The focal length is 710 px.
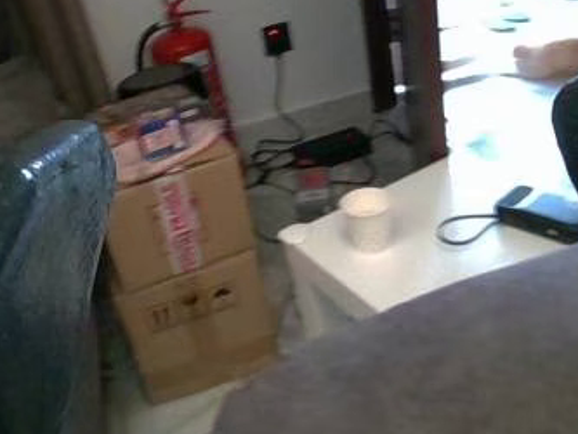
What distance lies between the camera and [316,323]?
1.021 meters

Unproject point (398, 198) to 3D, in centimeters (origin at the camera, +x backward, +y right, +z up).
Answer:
(-100.3, 15.5, 2.6)

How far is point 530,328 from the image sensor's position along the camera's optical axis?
0.446m

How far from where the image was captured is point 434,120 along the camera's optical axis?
106.9 centimetres

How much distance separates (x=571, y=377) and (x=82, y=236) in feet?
1.274

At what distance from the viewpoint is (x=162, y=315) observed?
3.747 feet

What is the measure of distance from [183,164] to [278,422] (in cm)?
67.7

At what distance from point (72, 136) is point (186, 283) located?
106.1cm

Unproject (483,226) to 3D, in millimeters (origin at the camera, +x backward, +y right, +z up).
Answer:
(-915, 251, -12)

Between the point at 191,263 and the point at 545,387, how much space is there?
772 mm

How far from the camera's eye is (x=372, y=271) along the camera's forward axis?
2.877ft

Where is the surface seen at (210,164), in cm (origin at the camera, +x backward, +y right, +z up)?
(-106.1, -12.1, 8.1)

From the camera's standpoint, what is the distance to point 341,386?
0.432 m

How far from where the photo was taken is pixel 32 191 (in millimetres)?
71

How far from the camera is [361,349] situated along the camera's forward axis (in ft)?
1.497

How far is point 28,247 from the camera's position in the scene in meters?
0.067
